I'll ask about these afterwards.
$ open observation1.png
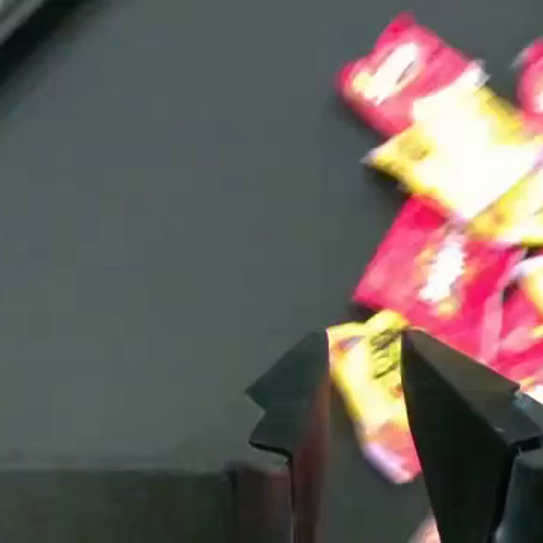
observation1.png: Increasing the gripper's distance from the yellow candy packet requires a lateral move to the left.
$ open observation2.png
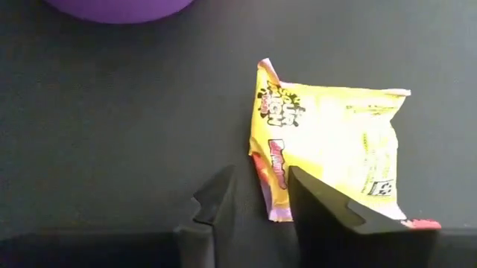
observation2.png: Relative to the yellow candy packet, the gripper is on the left.
